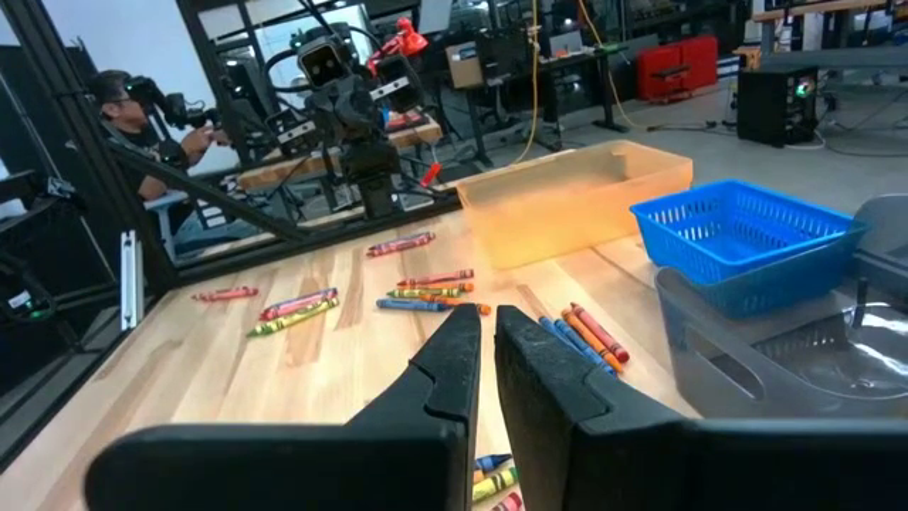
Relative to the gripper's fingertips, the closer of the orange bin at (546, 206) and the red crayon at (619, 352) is the red crayon.
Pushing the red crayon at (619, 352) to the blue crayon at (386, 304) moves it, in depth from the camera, farther
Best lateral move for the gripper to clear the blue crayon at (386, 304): right.
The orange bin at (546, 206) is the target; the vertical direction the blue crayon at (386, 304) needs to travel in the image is up.
